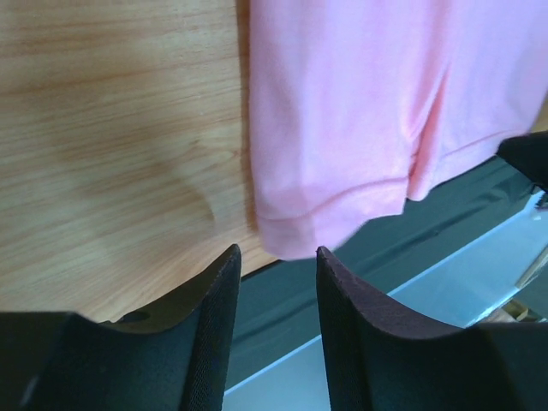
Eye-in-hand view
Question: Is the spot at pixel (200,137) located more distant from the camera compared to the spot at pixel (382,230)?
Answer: no

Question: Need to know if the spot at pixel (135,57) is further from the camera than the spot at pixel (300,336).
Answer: no

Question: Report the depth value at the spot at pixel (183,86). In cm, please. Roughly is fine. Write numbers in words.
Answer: eleven centimetres

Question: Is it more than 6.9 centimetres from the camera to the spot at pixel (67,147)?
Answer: yes

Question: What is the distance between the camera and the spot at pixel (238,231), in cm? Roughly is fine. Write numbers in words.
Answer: sixteen centimetres

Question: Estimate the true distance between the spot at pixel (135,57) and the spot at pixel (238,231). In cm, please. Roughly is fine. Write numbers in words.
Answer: nine centimetres

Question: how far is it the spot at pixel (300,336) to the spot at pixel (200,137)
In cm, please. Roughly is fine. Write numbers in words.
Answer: twenty centimetres

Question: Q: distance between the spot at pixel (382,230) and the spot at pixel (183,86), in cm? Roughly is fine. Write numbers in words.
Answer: eighteen centimetres

